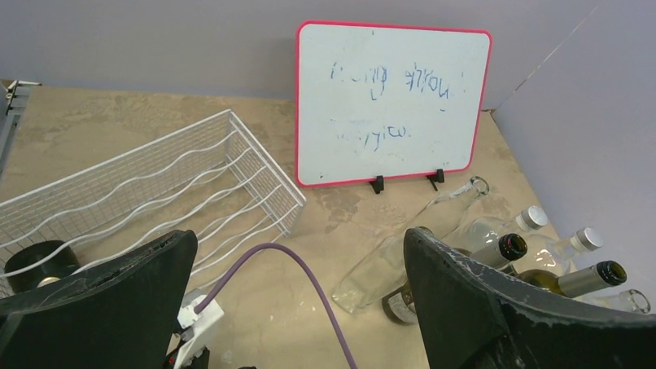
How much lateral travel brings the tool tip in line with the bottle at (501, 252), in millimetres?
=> 216 millimetres to the right
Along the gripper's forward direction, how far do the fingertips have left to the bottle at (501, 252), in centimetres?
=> about 12 centimetres
